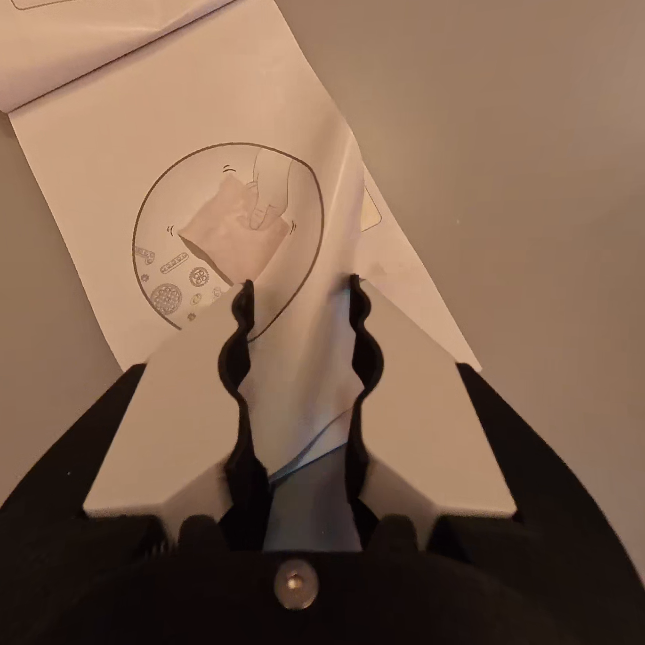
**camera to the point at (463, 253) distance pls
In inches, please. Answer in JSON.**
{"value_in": 6.3}

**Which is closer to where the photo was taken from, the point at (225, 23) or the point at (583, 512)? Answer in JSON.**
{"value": "point at (583, 512)"}

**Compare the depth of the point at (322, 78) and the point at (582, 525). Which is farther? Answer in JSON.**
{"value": "point at (322, 78)"}

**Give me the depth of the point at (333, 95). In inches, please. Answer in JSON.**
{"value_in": 6.5}

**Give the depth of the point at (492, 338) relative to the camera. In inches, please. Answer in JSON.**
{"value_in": 6.2}

